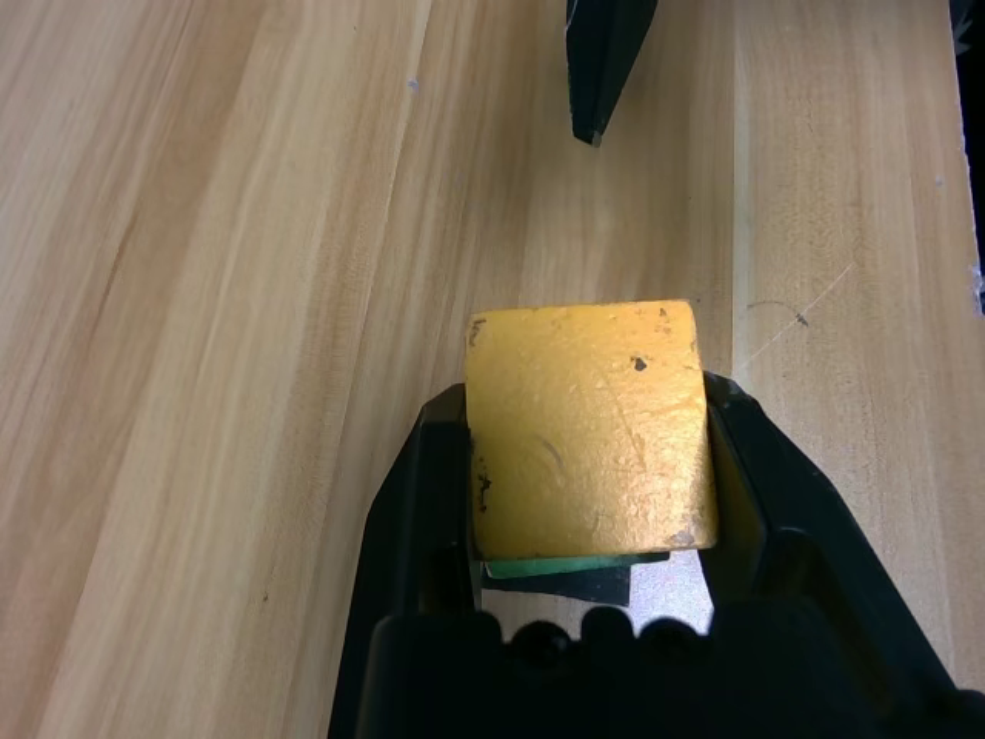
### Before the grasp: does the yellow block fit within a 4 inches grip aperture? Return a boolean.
true

